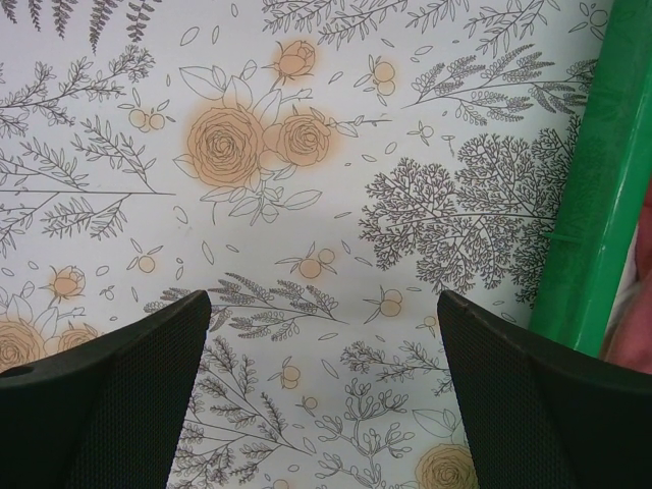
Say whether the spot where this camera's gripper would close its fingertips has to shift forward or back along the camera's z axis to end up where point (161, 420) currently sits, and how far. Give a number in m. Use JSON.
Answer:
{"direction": "back", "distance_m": 0.043}

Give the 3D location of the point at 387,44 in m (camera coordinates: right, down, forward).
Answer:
(0.030, -0.102, 0.198)

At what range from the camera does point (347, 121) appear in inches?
8.00

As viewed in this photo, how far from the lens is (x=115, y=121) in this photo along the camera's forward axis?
0.683 ft

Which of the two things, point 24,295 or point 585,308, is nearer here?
point 585,308

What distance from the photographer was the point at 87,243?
0.712 ft

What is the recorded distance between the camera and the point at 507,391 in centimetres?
9.1

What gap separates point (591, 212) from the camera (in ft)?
0.506

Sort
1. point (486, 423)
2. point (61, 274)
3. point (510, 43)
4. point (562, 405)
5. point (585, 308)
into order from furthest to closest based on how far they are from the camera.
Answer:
1. point (61, 274)
2. point (510, 43)
3. point (585, 308)
4. point (486, 423)
5. point (562, 405)

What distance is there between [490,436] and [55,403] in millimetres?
97

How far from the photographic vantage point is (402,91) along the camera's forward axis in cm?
20.0

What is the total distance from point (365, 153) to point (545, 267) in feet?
0.355

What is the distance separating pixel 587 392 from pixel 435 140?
0.526 feet

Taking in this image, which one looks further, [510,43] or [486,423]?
[510,43]

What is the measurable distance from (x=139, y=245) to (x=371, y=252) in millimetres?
125

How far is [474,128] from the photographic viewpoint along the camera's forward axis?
201mm

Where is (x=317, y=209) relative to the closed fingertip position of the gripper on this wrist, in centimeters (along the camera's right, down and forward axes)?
(-0.3, -4.0, 6.0)

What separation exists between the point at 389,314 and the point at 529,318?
0.243 ft

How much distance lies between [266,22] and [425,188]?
0.116m

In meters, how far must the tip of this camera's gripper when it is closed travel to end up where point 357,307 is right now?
0.069

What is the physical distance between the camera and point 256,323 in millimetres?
219

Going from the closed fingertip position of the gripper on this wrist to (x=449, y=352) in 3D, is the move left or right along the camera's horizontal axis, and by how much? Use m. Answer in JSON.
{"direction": "right", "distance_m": 0.043}

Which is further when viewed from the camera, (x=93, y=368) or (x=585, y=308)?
(x=585, y=308)

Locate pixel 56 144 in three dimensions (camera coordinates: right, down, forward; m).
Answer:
(-0.144, -0.056, 0.211)

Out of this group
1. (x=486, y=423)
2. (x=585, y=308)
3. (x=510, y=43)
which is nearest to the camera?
(x=486, y=423)

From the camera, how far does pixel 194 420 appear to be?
0.746 ft

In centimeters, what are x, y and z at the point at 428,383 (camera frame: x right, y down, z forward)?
(5.6, 7.4, 21.9)
